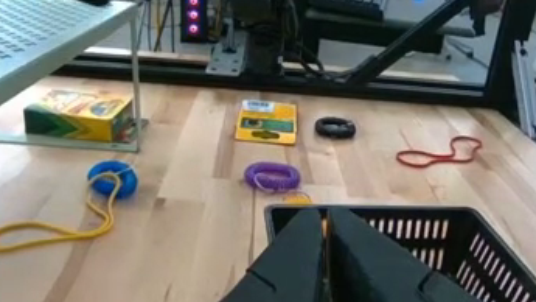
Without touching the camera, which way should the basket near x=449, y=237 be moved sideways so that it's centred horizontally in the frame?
Left

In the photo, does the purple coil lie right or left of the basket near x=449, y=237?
Left

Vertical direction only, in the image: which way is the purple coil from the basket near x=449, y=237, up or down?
Up

